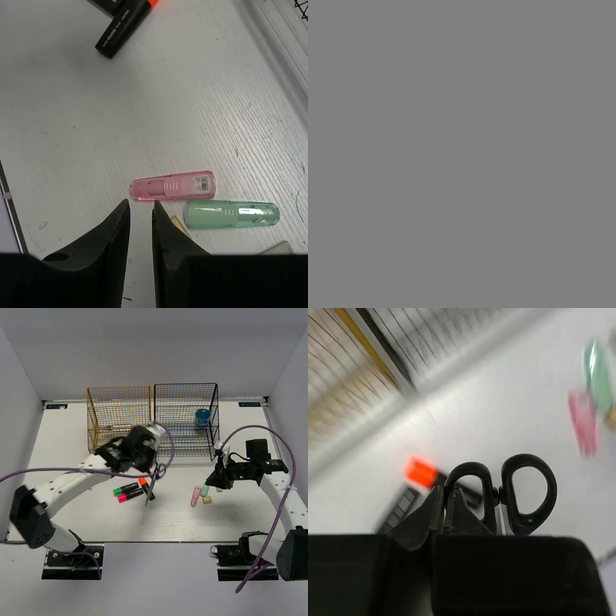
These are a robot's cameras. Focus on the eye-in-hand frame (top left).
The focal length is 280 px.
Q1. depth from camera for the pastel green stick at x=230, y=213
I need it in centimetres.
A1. 25.4 cm

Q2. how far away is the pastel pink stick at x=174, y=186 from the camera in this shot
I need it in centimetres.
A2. 26.9 cm

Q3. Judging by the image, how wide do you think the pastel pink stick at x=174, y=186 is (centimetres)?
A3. 2.4 cm

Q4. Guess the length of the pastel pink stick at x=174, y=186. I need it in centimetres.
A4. 8.6 cm

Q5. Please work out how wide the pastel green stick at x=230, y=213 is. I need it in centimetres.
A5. 2.4 cm

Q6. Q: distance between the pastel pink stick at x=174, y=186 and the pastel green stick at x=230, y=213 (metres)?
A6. 0.058 m

